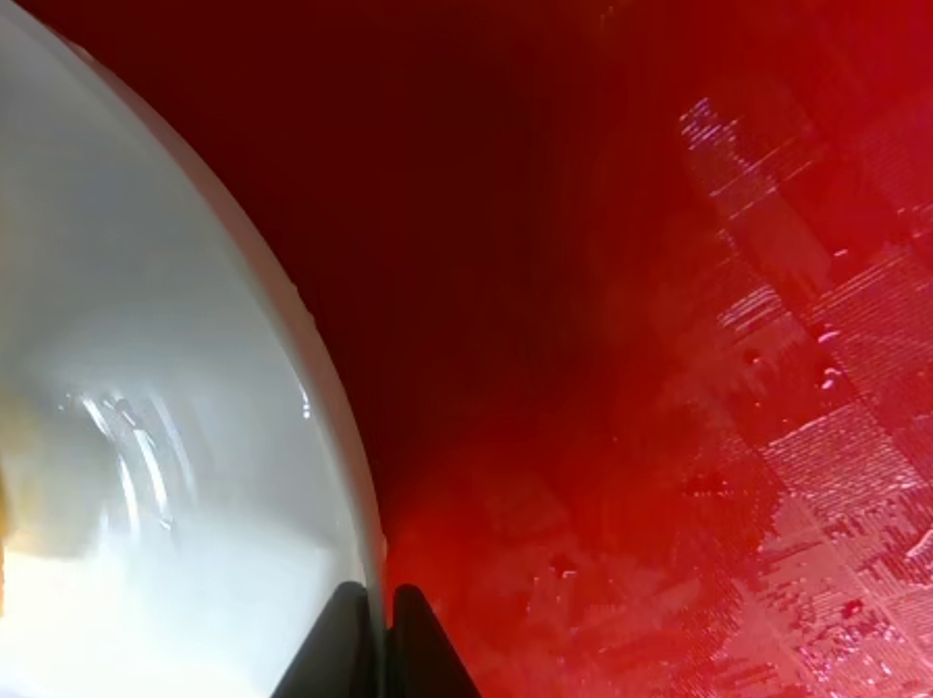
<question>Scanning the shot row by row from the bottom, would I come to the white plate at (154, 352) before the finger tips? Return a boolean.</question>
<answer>false</answer>
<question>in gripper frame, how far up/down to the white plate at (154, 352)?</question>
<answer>up 2.7 centimeters</answer>
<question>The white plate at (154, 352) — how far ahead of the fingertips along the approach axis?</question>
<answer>3.0 centimeters</answer>
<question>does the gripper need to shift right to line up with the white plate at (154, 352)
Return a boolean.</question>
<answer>false</answer>
